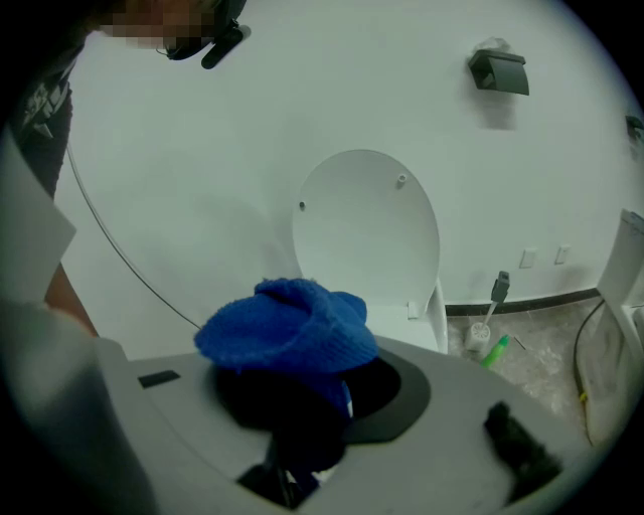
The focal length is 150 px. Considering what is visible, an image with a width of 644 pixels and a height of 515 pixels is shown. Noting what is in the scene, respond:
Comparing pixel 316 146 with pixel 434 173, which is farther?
pixel 316 146

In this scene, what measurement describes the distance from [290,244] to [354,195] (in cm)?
60.7

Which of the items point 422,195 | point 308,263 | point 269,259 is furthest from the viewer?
point 269,259

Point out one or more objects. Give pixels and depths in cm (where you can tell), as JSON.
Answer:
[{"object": "toilet brush", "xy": [490, 313]}, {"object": "cloth", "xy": [287, 327]}, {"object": "raised lid", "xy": [367, 236], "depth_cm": 35.5}]

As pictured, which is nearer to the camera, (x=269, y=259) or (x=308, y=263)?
(x=308, y=263)

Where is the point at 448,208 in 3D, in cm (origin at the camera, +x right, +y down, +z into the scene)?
(45.4, -17.3, 44.8)

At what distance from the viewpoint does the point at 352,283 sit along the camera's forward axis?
0.408 meters

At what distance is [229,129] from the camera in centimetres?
59.3

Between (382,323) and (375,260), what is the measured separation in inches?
6.21

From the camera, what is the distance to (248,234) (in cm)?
73.5

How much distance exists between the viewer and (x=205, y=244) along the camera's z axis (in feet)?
1.823

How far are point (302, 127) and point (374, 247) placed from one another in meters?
0.580

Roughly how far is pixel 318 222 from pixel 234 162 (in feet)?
2.147

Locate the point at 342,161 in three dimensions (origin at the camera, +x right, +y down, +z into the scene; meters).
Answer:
(0.043, -0.213, 0.308)

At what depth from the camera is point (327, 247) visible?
0.410 metres

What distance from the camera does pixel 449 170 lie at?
38.9 cm

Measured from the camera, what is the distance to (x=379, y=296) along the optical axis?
0.377 meters

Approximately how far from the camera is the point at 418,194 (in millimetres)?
259
